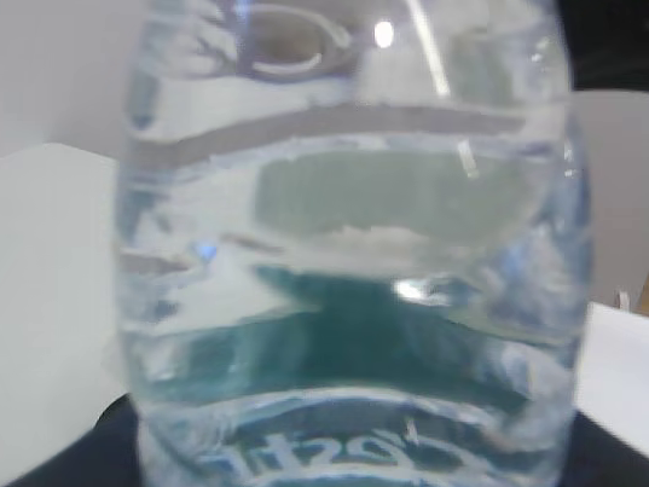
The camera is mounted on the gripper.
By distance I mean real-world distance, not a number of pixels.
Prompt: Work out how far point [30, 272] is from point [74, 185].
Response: I get 25.7 cm.

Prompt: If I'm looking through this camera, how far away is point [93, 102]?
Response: About 109.5 cm.

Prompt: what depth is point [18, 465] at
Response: Somewhere near 50.5 cm.

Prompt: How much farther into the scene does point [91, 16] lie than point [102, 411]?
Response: Point [91, 16] sits 46.7 cm further back.

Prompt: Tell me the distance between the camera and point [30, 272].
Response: Depth: 74.2 cm.

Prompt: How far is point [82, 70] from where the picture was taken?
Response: I'd say 105.0 cm.

